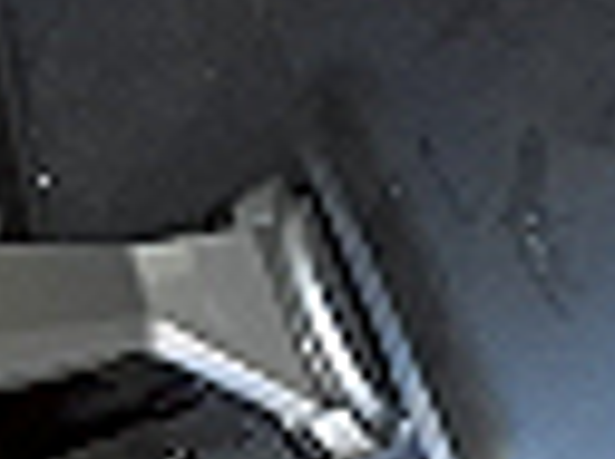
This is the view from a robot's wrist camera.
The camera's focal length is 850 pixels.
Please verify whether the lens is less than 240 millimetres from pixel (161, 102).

nope

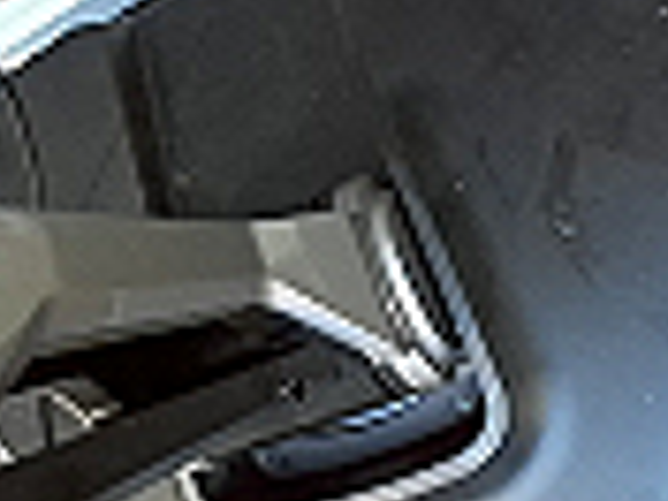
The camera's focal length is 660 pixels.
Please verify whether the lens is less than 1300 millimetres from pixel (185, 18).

yep

